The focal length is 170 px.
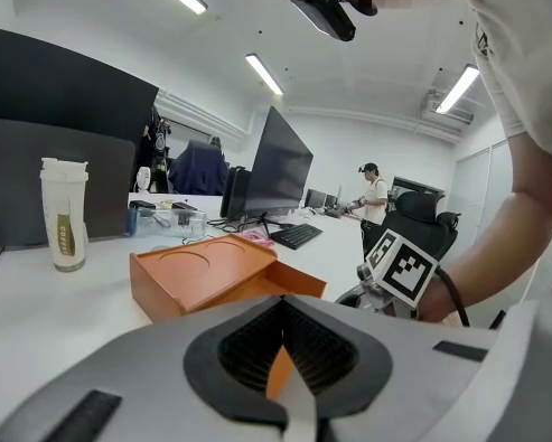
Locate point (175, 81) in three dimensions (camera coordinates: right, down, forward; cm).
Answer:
(-202.7, -273.6, 242.3)

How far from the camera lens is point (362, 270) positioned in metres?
0.233

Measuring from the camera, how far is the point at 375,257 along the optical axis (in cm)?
21.5

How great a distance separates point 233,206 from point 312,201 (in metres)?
1.312

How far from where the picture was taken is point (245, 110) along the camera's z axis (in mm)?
4249

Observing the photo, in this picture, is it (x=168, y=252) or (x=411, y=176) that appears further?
(x=411, y=176)

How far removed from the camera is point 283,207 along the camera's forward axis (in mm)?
892

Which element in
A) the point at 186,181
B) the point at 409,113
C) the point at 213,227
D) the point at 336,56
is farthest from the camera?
the point at 409,113

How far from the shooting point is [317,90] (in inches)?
132.07

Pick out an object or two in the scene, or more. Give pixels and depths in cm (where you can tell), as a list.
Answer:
- white cup [63, 215]
- box [202, 274]: 24.6 cm

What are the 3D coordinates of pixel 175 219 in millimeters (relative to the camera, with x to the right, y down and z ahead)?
(-330, 0, 510)

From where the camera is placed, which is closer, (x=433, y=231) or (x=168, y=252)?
(x=168, y=252)

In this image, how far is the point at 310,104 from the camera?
3658 millimetres

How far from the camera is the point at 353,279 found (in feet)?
1.674

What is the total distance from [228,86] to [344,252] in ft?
15.533

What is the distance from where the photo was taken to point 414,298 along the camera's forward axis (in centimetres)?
15.8

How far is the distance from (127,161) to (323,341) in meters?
0.507

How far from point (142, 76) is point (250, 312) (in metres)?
3.931
